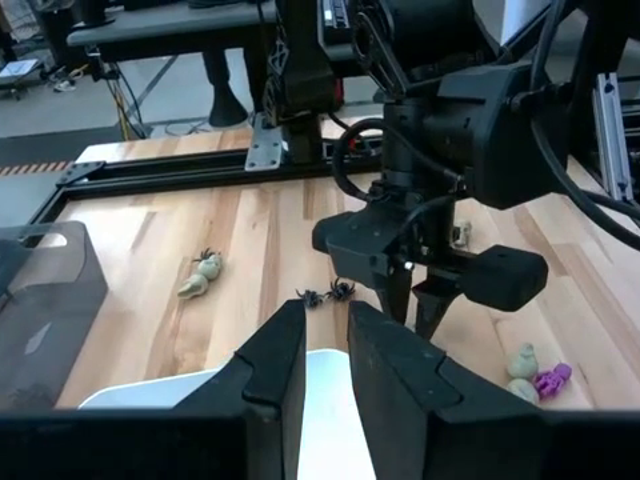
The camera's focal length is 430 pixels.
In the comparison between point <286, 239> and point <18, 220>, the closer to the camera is point <286, 239>.
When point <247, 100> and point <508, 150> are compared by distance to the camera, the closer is point <508, 150>.
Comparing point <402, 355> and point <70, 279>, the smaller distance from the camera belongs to point <402, 355>.
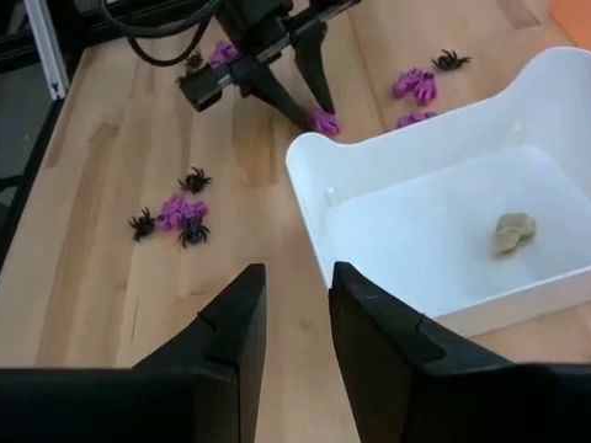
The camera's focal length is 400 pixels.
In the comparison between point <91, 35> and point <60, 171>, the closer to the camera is point <60, 171>.
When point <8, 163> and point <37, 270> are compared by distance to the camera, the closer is point <37, 270>.
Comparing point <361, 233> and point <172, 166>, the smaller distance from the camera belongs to point <361, 233>.
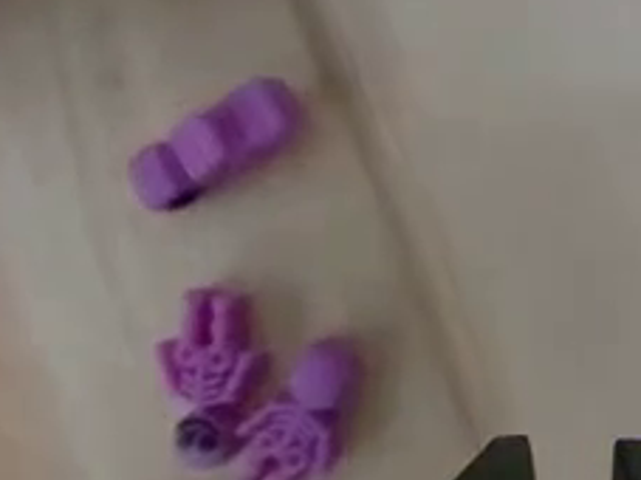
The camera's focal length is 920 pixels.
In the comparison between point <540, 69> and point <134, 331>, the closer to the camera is point <540, 69>.
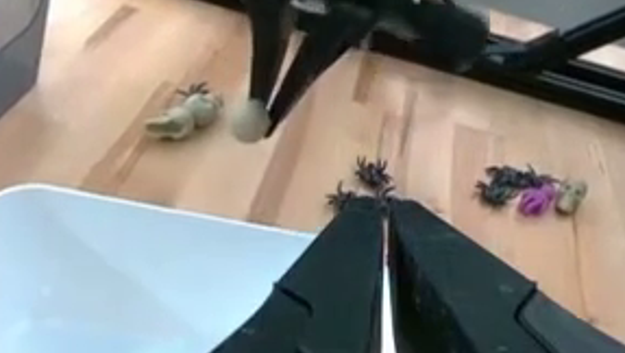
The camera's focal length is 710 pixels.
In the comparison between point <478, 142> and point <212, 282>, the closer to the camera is point <212, 282>.
